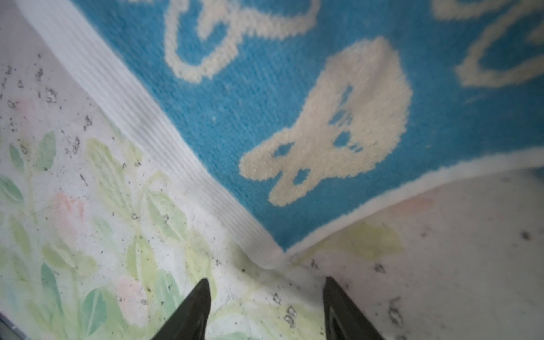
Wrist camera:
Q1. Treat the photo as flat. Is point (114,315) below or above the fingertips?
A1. Below.

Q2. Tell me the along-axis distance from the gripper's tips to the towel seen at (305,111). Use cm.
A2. ~1.8 cm.

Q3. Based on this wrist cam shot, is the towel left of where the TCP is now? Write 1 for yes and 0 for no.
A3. 0

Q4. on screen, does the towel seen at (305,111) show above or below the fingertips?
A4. Above.

